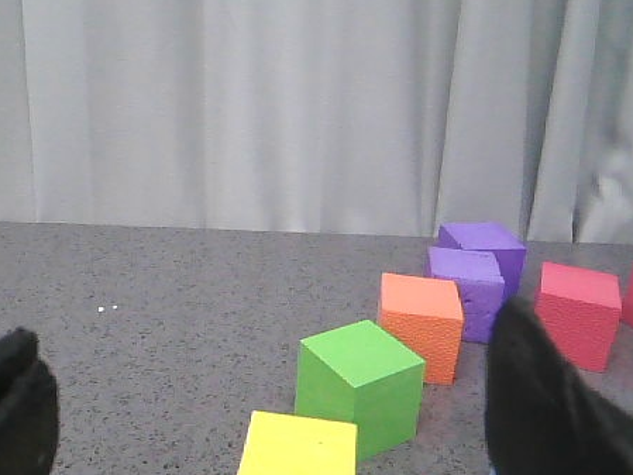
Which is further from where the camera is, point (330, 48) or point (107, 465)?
point (330, 48)

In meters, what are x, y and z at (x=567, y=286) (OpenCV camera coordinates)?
(0.205, 0.040, 0.577)

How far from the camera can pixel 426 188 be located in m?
0.79

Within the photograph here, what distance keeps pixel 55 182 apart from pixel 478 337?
469 mm

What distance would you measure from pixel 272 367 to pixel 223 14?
1.189 ft

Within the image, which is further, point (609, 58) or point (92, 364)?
point (609, 58)

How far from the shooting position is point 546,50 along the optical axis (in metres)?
0.73

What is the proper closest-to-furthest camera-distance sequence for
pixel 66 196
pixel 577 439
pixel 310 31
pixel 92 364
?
pixel 577 439 → pixel 92 364 → pixel 310 31 → pixel 66 196

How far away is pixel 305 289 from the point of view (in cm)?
66.7

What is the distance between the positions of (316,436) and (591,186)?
56.2cm

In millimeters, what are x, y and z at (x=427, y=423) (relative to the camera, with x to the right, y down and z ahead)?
(79, 132, 497)

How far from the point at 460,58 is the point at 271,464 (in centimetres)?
48.6

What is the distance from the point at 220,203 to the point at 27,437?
692 mm

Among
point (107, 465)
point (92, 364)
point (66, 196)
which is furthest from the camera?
point (66, 196)

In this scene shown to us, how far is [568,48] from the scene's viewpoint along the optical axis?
718mm

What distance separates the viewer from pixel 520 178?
77.9 centimetres

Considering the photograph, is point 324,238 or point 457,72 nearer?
point 457,72

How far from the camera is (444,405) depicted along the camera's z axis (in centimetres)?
51.9

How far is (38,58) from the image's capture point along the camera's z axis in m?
0.69

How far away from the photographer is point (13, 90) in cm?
70.0

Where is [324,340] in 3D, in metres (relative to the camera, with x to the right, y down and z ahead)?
(0.006, 0.070, 0.471)

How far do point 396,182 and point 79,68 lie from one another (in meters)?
0.36

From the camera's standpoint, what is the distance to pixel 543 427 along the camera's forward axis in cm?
9.1
